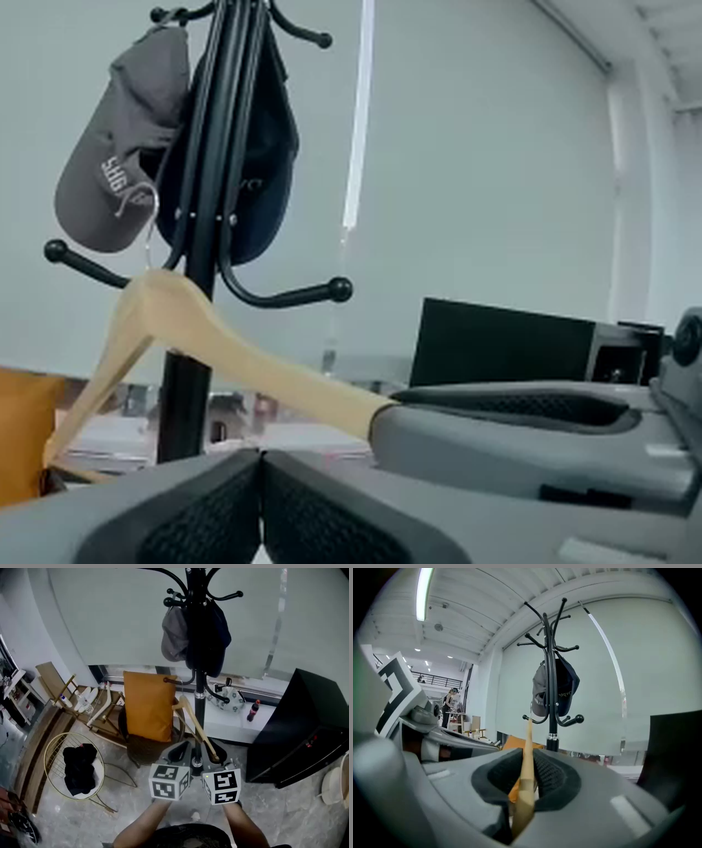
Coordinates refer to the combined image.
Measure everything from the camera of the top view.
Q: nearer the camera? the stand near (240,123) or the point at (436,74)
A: The stand near (240,123).
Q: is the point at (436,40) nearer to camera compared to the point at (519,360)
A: Nope.
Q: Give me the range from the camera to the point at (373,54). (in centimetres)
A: 90.9 cm.
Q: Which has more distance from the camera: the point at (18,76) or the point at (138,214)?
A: The point at (18,76).
